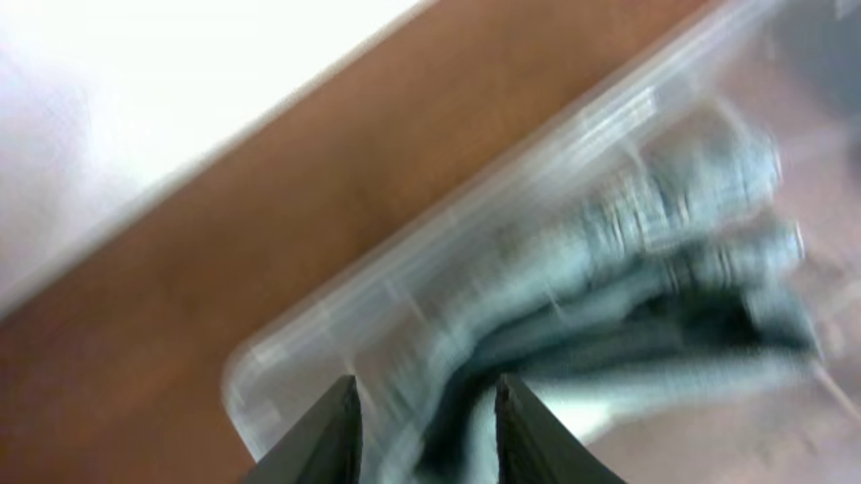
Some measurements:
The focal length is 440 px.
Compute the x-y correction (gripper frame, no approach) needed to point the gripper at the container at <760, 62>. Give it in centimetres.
25.4 to the right and 5.1 up
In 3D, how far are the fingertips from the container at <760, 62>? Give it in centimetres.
39.0
